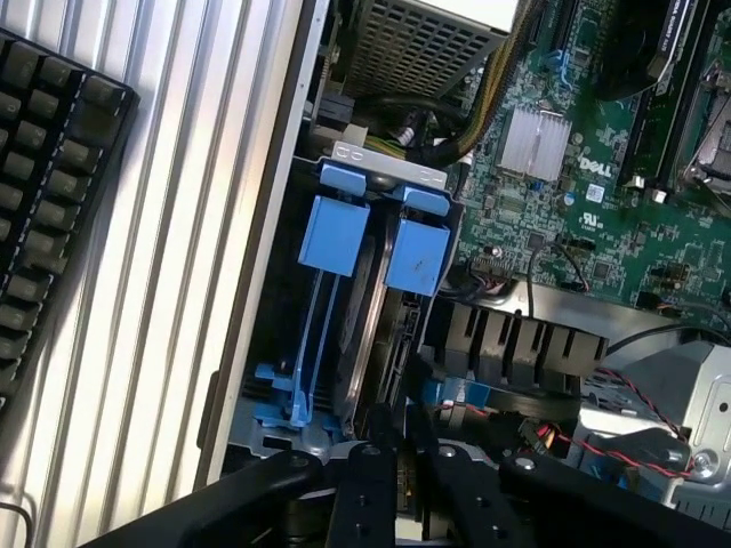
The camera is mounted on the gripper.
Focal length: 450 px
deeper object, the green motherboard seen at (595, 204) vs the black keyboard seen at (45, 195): The green motherboard
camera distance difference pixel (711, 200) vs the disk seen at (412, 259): 17 cm
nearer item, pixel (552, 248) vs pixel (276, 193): Pixel (276, 193)
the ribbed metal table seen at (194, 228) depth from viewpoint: 31 cm
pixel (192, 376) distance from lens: 33 cm
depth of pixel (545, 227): 33 cm
